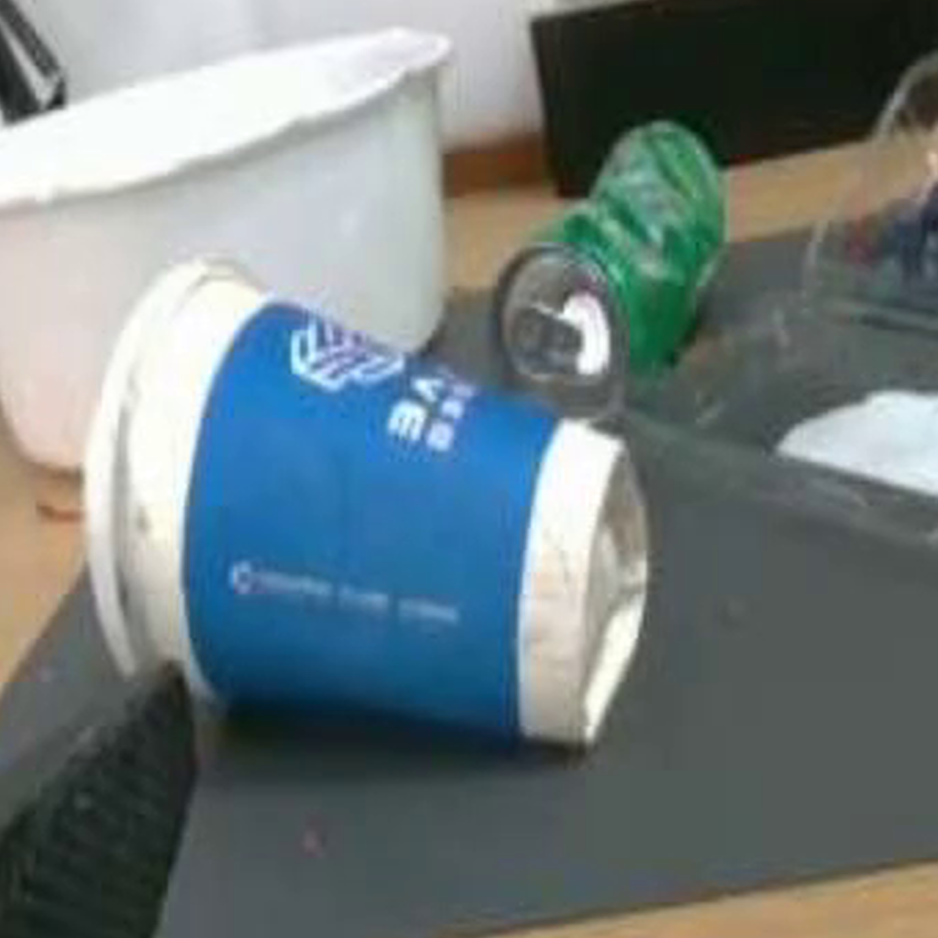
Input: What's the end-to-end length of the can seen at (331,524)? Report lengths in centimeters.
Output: 13.5 centimetres
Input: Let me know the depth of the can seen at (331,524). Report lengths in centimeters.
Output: 30.6 centimetres
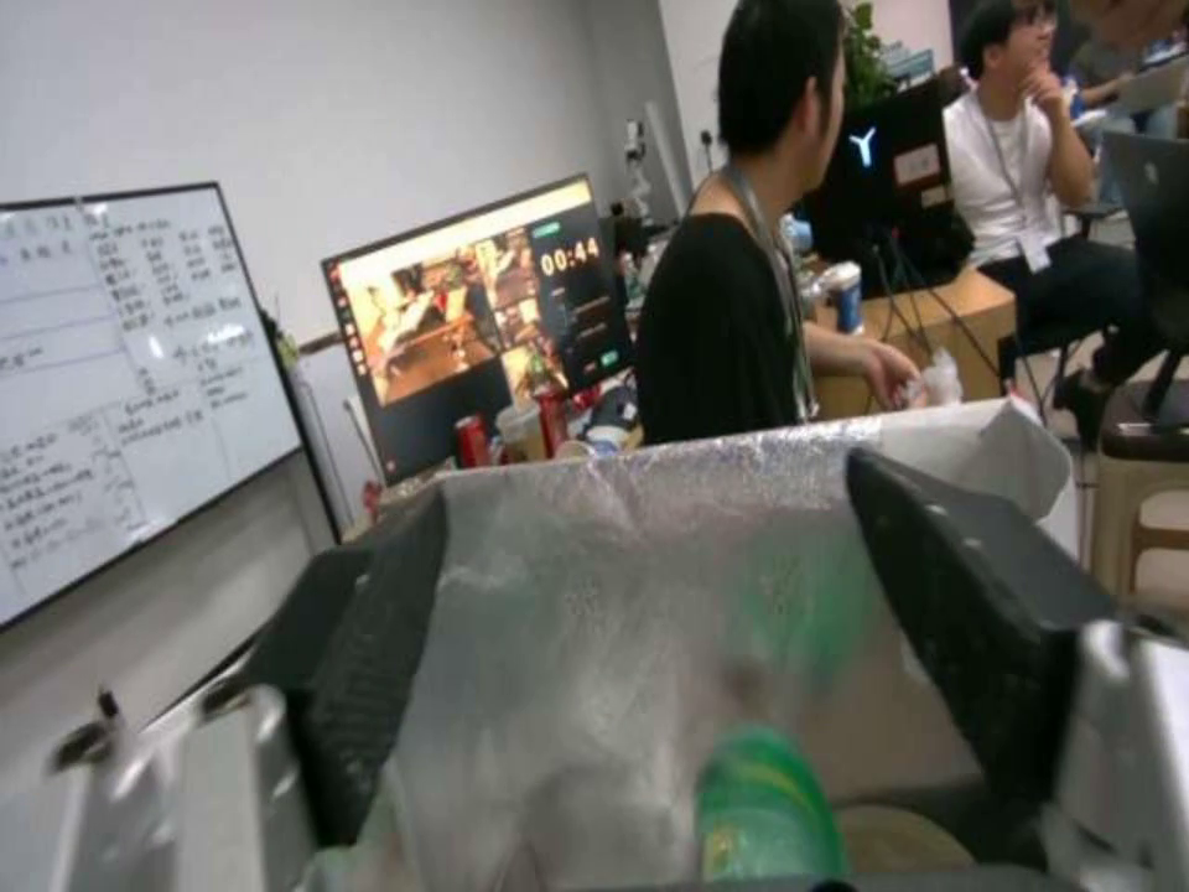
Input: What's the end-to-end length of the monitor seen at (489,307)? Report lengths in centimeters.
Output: 59.9 centimetres
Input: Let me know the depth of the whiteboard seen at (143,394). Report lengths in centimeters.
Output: 208.9 centimetres
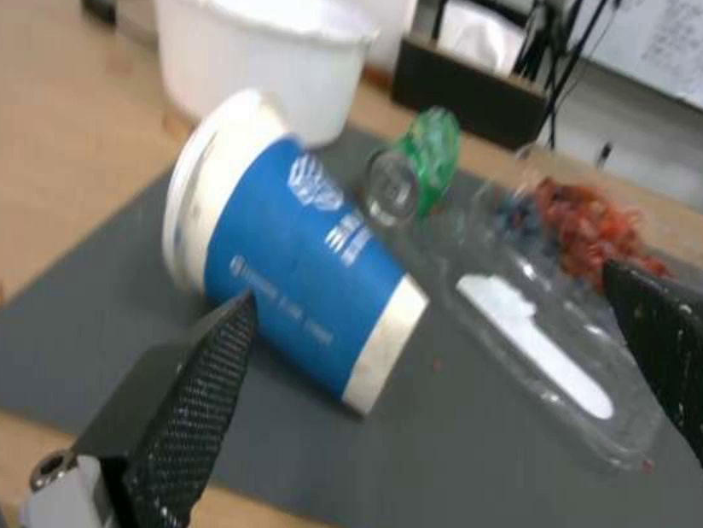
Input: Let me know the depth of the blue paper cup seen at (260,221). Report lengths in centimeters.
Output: 18.8 centimetres
